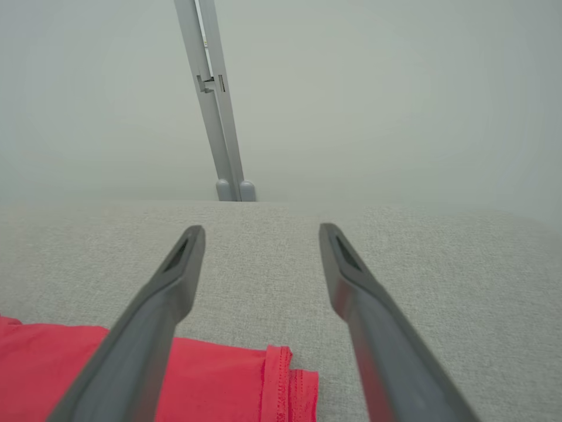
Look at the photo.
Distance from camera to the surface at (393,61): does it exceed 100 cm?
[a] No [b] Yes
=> a
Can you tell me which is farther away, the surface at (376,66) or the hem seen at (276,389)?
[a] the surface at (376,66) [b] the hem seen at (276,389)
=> a
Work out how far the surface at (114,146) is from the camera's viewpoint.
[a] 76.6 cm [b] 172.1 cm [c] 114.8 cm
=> a
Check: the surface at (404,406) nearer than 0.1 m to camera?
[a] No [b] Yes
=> b
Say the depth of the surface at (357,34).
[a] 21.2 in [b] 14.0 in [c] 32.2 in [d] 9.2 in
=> a
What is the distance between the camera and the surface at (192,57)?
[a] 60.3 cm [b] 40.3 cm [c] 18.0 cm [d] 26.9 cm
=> a
